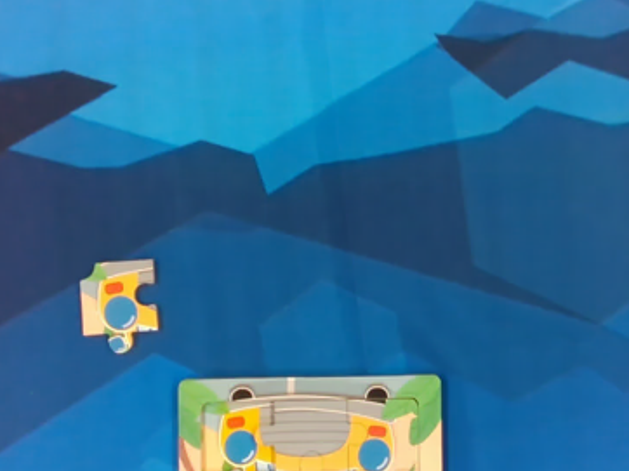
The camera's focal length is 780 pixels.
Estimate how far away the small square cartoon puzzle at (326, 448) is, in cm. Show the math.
True size ≈ 14.9 cm
Edges: (178, 451), (442, 447)
Size in the image = sqrt((442 - 178)^2 + (451 - 447)^2) = 264 px
Depth = focal length * true size / size in the image = 780 * 14.9 / 264 = 44.0 cm
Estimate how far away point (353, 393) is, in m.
0.442
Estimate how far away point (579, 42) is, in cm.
44.3
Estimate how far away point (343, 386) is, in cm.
44.2
